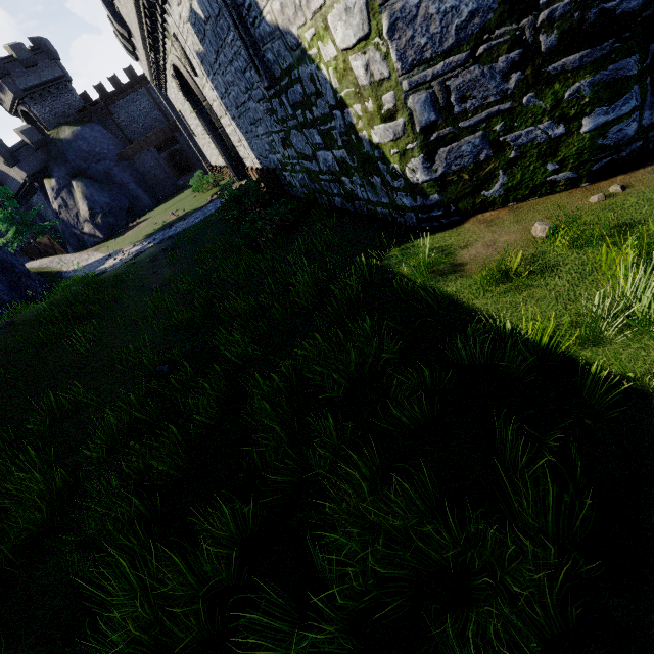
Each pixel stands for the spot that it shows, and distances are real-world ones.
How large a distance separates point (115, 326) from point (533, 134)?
9917mm

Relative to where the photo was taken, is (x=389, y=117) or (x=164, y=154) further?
(x=164, y=154)

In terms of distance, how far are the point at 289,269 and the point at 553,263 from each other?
490 cm

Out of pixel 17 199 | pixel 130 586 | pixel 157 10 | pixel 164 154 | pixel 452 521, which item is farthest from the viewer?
pixel 17 199

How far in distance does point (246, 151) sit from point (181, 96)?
38.7 ft

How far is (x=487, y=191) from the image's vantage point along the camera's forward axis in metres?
5.58

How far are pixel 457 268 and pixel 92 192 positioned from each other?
134 feet

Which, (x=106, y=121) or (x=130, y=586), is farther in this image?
(x=106, y=121)

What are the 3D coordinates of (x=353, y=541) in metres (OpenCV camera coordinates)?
(0.21, 1.73, 2.64)

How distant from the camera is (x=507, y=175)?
5.32 meters

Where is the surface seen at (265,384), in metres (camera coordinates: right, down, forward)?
(-0.95, 0.89, 5.04)

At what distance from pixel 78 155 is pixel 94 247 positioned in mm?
12138

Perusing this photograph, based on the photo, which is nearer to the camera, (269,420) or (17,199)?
(269,420)

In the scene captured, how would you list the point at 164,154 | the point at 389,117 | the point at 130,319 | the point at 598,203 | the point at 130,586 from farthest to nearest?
the point at 164,154 > the point at 130,319 > the point at 389,117 > the point at 598,203 > the point at 130,586

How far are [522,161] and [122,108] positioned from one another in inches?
1945

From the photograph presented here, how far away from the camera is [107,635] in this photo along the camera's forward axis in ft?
9.86

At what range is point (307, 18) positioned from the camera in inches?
217

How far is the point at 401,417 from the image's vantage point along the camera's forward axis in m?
3.40

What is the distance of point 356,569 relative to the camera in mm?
2490

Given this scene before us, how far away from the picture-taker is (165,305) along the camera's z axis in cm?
902

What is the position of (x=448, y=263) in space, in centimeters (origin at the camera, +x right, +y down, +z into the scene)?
(190, -100, 514)

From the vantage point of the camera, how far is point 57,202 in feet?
113

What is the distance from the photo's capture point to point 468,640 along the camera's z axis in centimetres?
215
